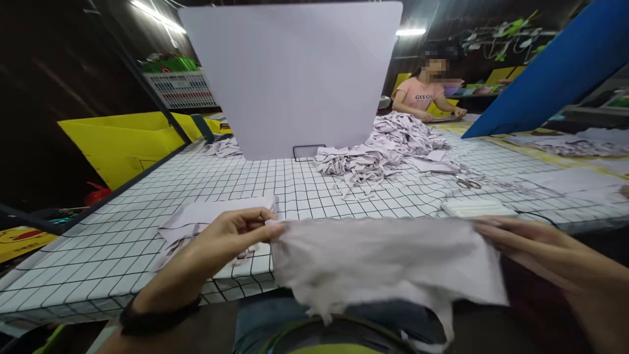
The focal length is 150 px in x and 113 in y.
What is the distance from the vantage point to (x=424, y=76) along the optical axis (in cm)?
113.1

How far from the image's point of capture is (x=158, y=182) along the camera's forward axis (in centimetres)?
64.4

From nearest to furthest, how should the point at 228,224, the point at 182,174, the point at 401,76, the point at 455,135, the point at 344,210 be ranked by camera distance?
the point at 228,224, the point at 344,210, the point at 182,174, the point at 455,135, the point at 401,76

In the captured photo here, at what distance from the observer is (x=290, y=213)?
17.77 inches

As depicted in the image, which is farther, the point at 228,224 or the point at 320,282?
the point at 320,282

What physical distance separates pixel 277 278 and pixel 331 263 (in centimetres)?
8.1

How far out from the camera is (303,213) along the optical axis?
0.449m

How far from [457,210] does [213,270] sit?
1.823ft

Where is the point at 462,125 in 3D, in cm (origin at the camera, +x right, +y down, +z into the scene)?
(104.3, -46.8, 105.1)

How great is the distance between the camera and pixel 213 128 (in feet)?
4.322

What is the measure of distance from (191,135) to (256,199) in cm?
96.7

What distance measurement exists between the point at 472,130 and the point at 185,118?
5.480 feet

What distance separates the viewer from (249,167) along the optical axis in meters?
0.717

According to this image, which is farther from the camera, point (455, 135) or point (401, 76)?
point (401, 76)

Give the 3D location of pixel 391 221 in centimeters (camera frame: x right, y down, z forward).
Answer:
(10.8, 7.6, 20.4)

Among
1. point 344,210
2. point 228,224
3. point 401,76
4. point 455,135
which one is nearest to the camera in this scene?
point 228,224

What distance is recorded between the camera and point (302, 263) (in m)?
0.207

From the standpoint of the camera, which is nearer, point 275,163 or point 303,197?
point 303,197

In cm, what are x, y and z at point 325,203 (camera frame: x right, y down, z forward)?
(5.1, 10.8, 48.1)

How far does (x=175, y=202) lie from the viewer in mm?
532

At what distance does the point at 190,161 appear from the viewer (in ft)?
2.658

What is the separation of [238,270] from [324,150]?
2.006 ft

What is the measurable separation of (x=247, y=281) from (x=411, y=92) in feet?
5.803
